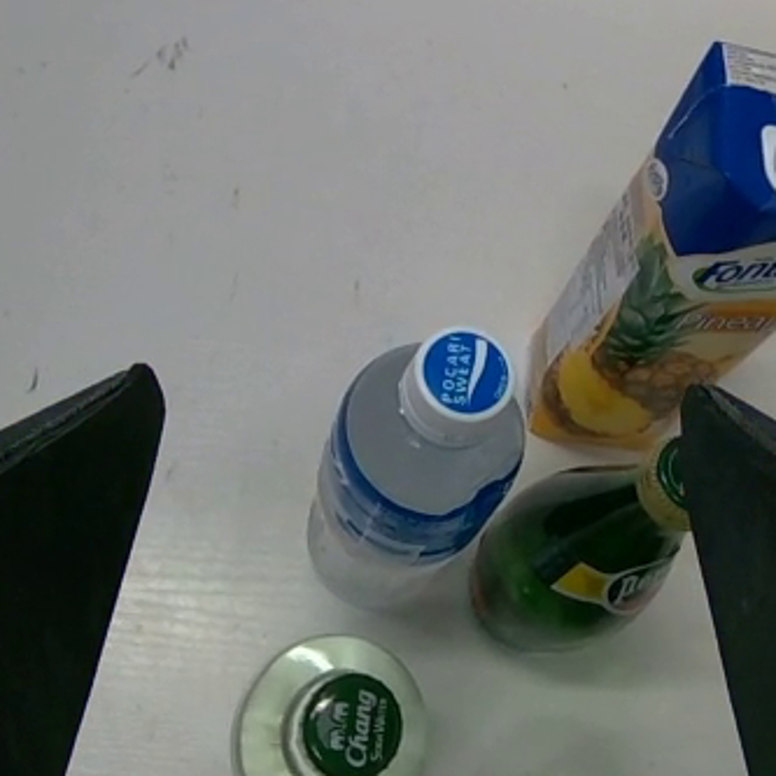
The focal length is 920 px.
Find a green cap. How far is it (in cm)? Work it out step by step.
Location: (350, 721)
Edges: (301, 729), (401, 729)
Span in the image = 401 - 301 = 100 px
Real span ≈ 2.7 cm
Depth = focal length * real span / span in the image = 920 * 2.7 / 100 = 24.8 cm
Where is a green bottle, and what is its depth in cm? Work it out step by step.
Location: (579, 553)
Edges: (561, 474), (605, 631)
Span in the image = sqrt((605 - 561)^2 + (631 - 474)^2) = 163 px
Real span ≈ 6.2 cm
Depth = focal length * real span / span in the image = 920 * 6.2 / 163 = 35.0 cm
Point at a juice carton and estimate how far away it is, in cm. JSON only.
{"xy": [770, 180], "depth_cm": 28.9}
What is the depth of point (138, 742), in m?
0.37
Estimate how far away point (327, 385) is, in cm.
46.4
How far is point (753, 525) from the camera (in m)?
0.11
